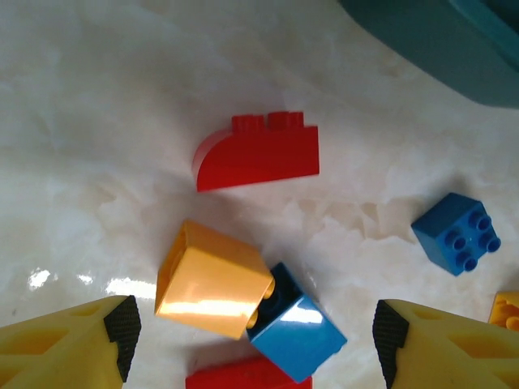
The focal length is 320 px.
In standard image coordinates, where y grows downward, which of the orange lego seen at (x=215, y=279) or the red lego seen at (x=256, y=373) has the larger y value?
(A) the orange lego
(B) the red lego
(B)
If the photo were read like a map with north at the top, which of the orange lego seen at (x=215, y=279) or the red lego seen at (x=256, y=373) would be further south?
(A) the orange lego
(B) the red lego
(B)
